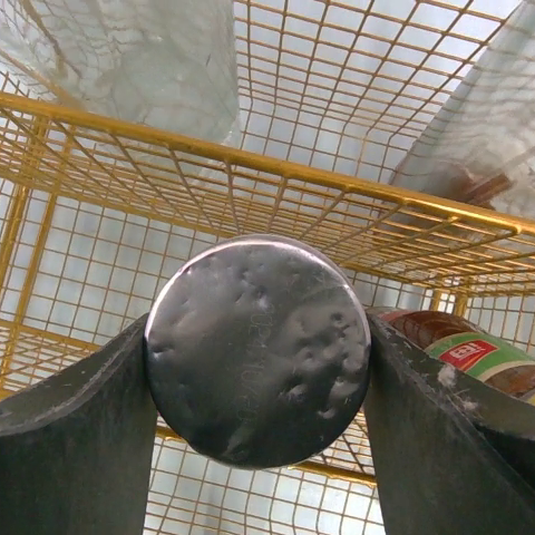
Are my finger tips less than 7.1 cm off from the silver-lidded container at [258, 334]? yes
